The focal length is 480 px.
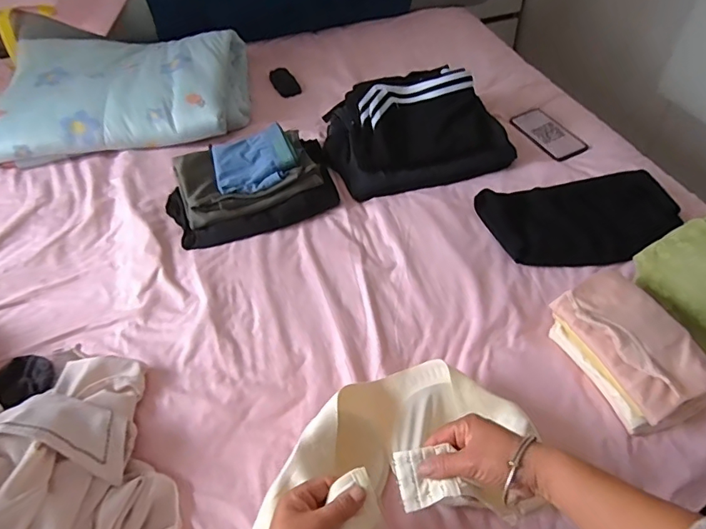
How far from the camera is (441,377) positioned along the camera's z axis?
1.924 ft

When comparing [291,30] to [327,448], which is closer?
[327,448]

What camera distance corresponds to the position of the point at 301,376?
651 millimetres

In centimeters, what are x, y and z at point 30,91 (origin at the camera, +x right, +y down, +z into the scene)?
(-67.0, -36.2, 103.2)

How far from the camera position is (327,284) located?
0.747 metres

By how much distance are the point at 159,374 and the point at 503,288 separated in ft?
1.639

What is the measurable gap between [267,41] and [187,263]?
787 mm

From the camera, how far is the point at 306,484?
46.7cm

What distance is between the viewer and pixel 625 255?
0.724m

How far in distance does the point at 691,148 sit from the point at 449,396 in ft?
4.424

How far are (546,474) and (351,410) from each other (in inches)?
9.26

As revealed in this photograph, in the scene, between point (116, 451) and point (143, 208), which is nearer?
point (116, 451)

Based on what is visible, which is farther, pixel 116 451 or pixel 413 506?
pixel 116 451

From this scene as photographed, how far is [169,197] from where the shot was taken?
0.867 m

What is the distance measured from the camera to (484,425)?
47.0cm

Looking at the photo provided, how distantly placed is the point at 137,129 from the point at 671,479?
104.6 cm

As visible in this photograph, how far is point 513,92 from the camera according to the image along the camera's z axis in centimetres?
109.7

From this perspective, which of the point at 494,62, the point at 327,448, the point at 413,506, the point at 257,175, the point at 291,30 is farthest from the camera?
the point at 291,30

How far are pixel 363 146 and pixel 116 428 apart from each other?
588 millimetres

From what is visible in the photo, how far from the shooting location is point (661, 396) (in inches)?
21.38

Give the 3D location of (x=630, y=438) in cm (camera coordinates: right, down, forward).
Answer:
(33.8, 21.1, 57.4)

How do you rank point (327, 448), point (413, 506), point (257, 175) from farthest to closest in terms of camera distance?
point (257, 175) → point (327, 448) → point (413, 506)

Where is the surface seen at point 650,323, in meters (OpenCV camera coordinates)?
(0.372, 0.073, 0.586)
